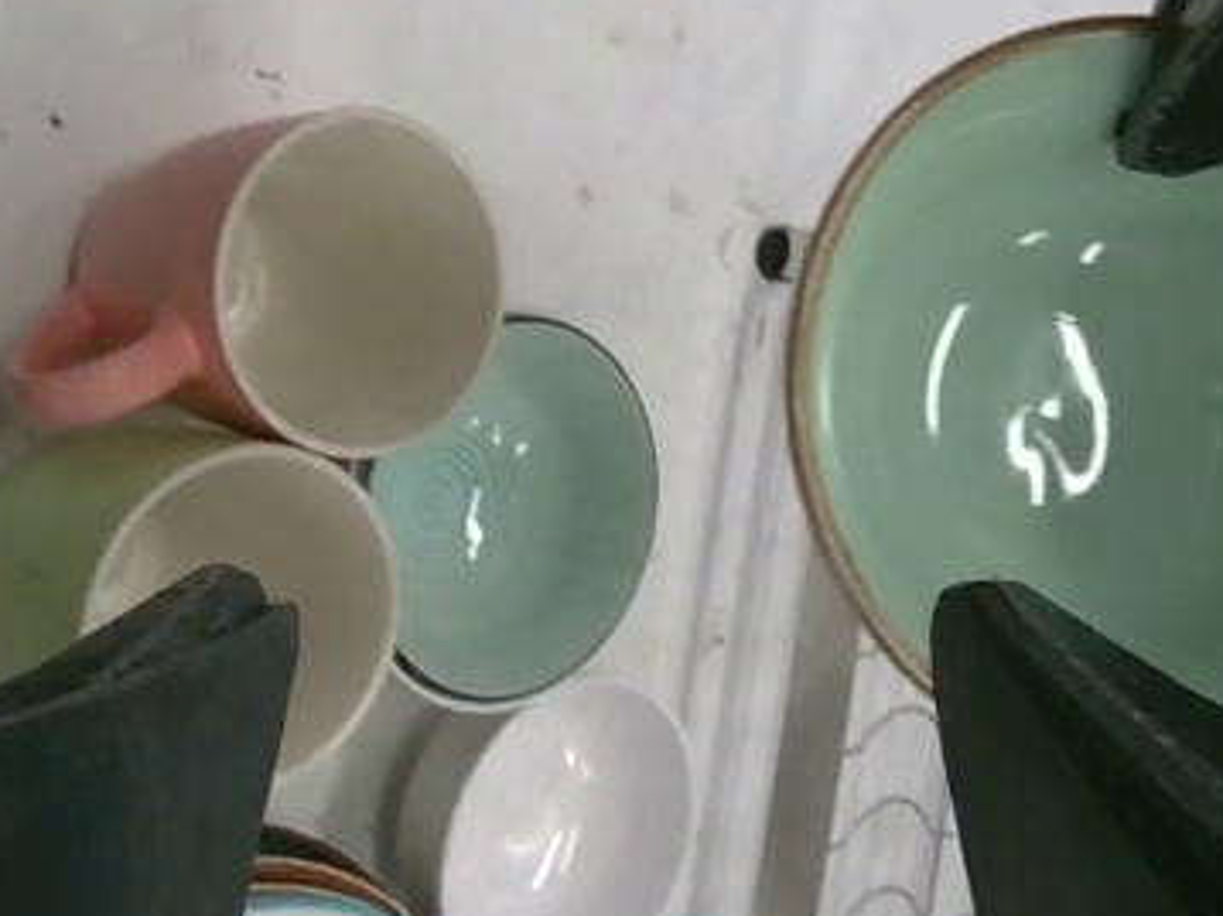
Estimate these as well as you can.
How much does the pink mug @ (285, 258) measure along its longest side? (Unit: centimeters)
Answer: 11.3
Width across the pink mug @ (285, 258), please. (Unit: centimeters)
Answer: 7.0
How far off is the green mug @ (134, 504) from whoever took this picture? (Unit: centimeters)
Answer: 31.9
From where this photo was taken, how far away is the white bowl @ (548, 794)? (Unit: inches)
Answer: 21.0
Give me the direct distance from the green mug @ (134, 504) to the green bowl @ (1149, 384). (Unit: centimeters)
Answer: 20.8
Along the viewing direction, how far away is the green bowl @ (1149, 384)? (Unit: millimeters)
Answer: 267
